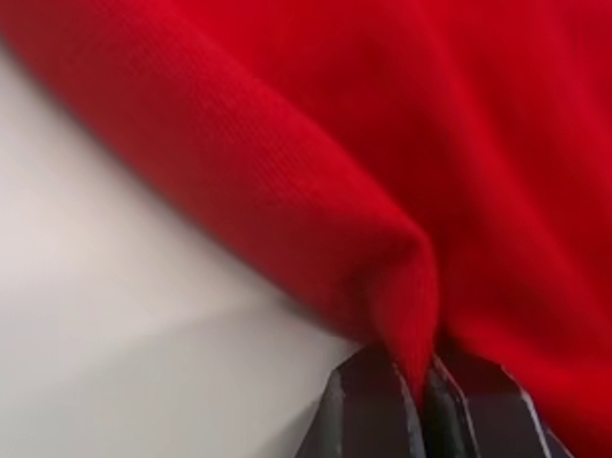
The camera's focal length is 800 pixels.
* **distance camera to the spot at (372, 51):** 9.8 centimeters
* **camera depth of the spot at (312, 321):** 9.1 centimeters
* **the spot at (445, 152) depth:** 9.6 centimeters
